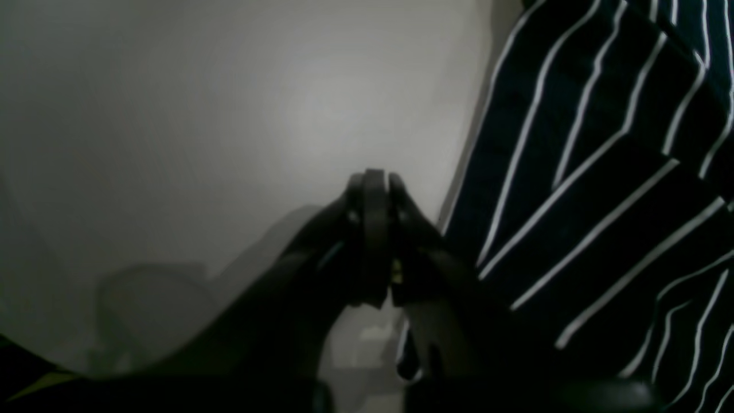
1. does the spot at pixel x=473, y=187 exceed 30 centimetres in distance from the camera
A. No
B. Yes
A
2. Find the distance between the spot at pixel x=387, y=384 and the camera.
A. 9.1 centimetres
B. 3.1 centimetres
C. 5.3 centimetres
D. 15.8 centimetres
D
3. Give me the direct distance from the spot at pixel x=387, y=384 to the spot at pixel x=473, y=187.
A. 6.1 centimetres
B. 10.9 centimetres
B
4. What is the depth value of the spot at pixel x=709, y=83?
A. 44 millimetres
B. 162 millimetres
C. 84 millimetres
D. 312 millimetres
B
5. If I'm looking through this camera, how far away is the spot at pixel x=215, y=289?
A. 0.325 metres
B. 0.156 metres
B
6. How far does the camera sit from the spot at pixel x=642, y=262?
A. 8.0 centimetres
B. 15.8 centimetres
B
